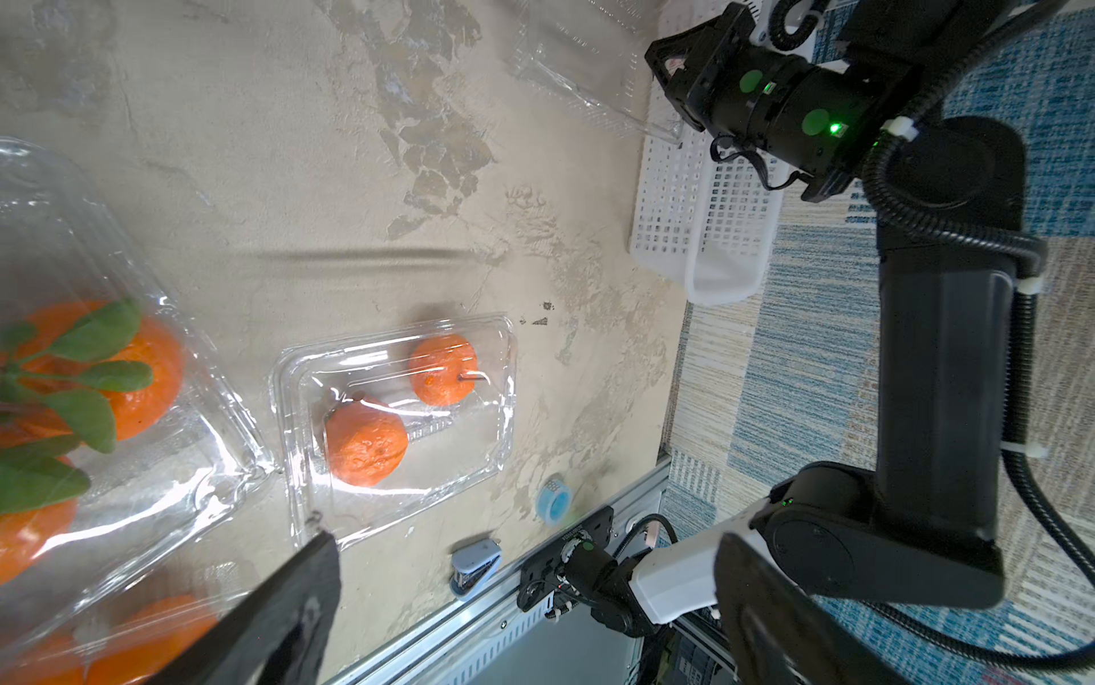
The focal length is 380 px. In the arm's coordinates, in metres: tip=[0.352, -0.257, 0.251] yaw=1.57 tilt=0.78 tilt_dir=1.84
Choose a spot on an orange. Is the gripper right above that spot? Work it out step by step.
Orange: at (366, 434)
Where the gripper would land: (289, 340)
Gap right in the image: about 0.029 m
Gap up in the image: about -0.061 m
Image right, in the arm's axes = (cos(yaw), sin(yaw)) = (cos(1.57), sin(1.57)) = (0.001, 1.000)
Image up, in the arm's axes = (-sin(yaw), cos(yaw)) = (-1.000, 0.001)
Move = gap right * image right + gap up * image up = 0.029 * (0.001, 1.000) + (-0.061) * (-1.000, 0.001) = (0.061, 0.029) m
Goal = tip + move = (0.352, -0.257) + (0.061, 0.029) = (0.413, -0.228) m
Distance to move = sqrt(0.061^2 + 0.029^2) = 0.068 m
Lined up (within 0.02 m)? 0.068 >= 0.02, so no
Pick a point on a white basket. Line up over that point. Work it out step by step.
White basket: at (705, 208)
Where the gripper would land: (289, 340)
Gap right in the image: about 0.369 m
Gap up in the image: about 0.082 m
Image right, in the arm's axes = (cos(yaw), sin(yaw)) = (cos(1.57), sin(1.57)) = (0.001, 1.000)
Image up, in the arm's axes = (-sin(yaw), cos(yaw)) = (-1.000, 0.001)
Move = gap right * image right + gap up * image up = 0.369 * (0.001, 1.000) + 0.082 * (-1.000, 0.001) = (-0.082, 0.369) m
Goal = tip + move = (0.352, -0.257) + (-0.082, 0.369) = (0.270, 0.112) m
Distance to move = sqrt((-0.082)^2 + 0.369^2) = 0.378 m
Lined up before the move (within 0.02 m)? 0.378 >= 0.02, so no
